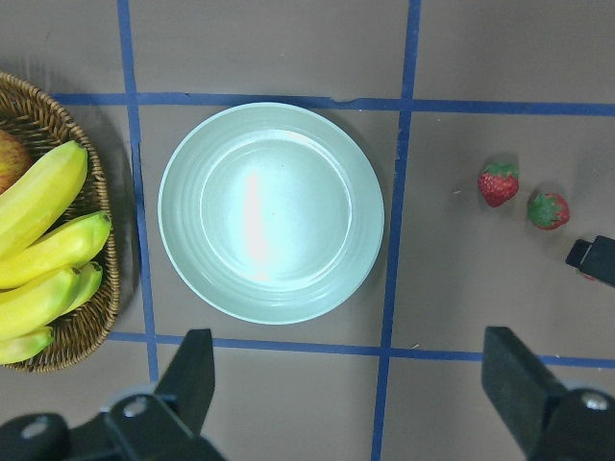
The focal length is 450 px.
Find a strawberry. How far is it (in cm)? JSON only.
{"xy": [498, 181], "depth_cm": 36.7}
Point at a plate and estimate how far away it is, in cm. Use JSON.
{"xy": [272, 210], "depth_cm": 40.7}
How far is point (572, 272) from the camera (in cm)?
41.3
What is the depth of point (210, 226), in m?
0.412
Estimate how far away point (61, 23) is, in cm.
38.0
